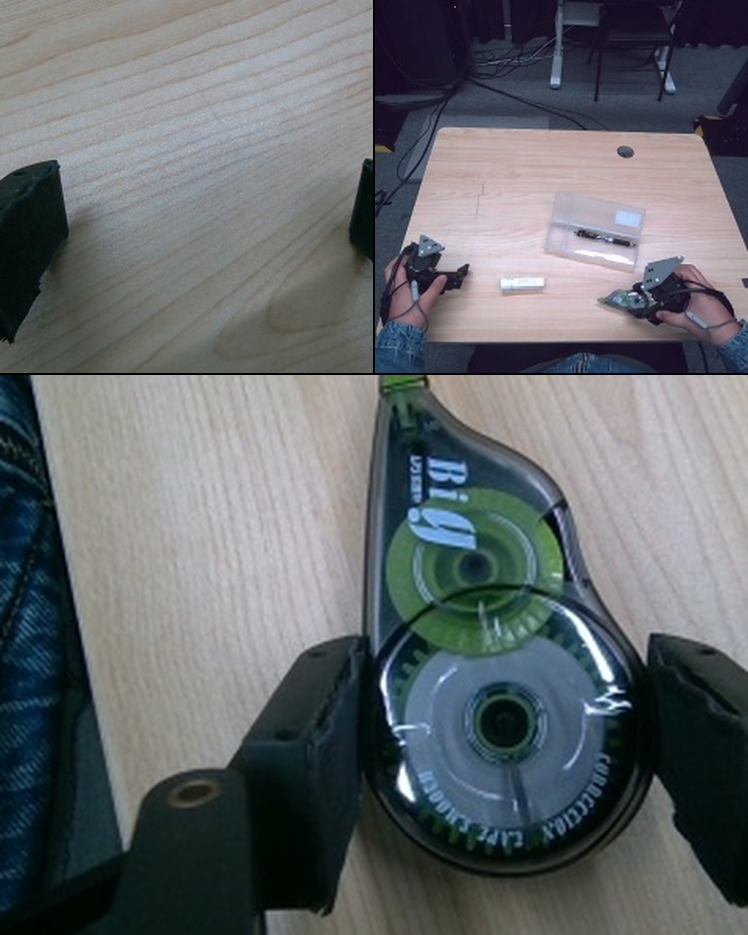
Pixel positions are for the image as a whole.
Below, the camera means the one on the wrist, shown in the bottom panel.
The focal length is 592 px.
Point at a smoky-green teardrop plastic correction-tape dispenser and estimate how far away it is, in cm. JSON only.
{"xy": [491, 678], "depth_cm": 8.6}
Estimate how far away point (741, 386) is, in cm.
13.2
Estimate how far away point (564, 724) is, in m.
0.084
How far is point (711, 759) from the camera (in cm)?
7.6
